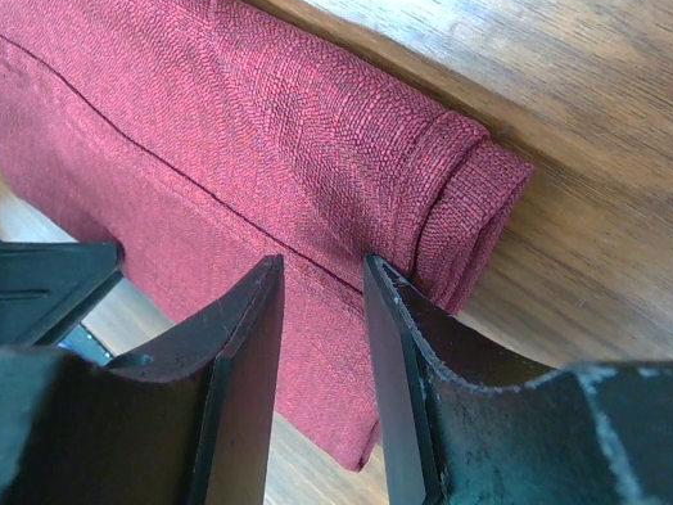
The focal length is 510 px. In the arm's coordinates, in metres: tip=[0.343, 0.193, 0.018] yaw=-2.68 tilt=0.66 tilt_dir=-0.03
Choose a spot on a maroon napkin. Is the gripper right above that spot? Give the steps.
Maroon napkin: at (166, 118)
Going straight down, the gripper lands at: (338, 251)
Gap right in the image ~ -0.072 m
Gap up in the image ~ 0.026 m
Image right, in the arm's axes = (cos(yaw), sin(yaw)) = (cos(-2.68), sin(-2.68)) = (-0.895, -0.445)
Image up, in the arm's axes = (-sin(yaw), cos(yaw)) = (0.445, -0.895)
Move = gap right * image right + gap up * image up = -0.072 * (-0.895, -0.445) + 0.026 * (0.445, -0.895) = (0.076, 0.009) m
Target = tip + move = (0.343, 0.193) + (0.076, 0.009) = (0.419, 0.202) m
Length of the move = sqrt(0.076**2 + 0.009**2) = 0.077 m
Lined up (within 0.02 m)? 0.077 >= 0.02, so no
